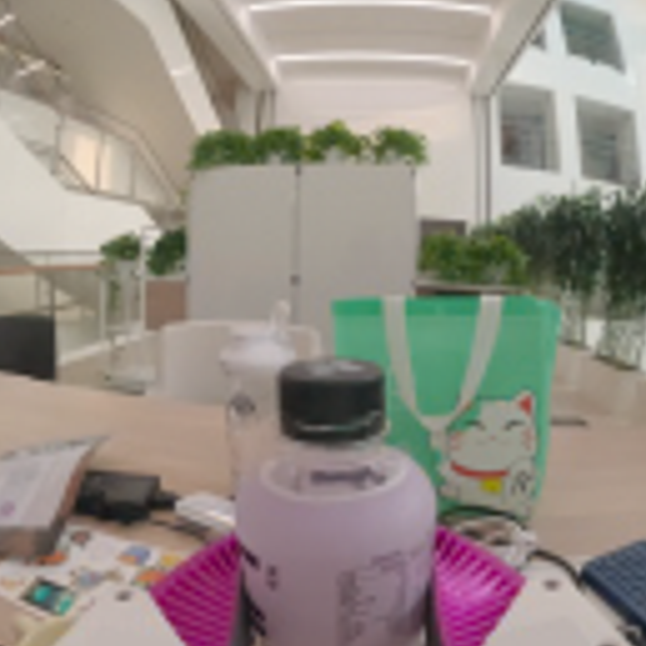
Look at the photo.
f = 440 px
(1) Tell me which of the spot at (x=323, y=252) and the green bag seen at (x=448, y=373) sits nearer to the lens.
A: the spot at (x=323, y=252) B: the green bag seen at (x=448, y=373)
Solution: B
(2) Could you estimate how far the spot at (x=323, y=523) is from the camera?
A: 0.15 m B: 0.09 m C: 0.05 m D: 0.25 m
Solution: B
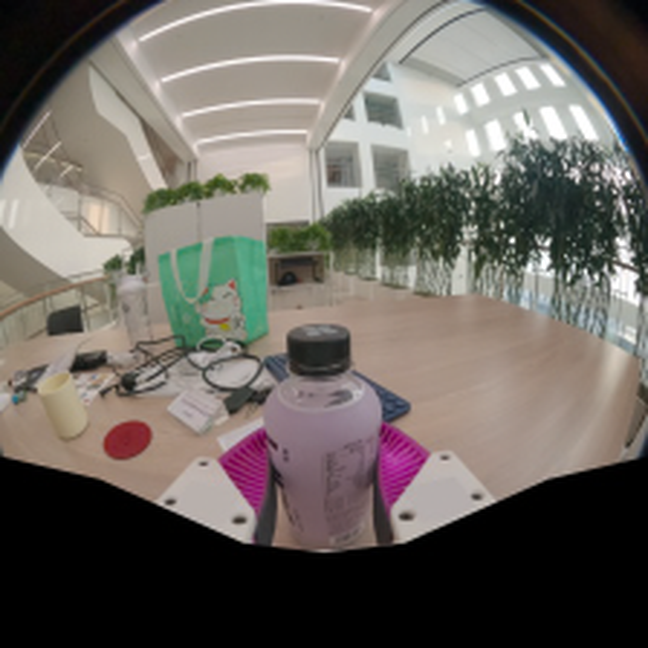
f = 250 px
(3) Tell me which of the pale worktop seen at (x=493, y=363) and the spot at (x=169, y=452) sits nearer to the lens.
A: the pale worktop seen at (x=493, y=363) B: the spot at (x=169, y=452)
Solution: B
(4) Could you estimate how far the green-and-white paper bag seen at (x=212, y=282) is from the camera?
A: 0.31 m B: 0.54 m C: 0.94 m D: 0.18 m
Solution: B
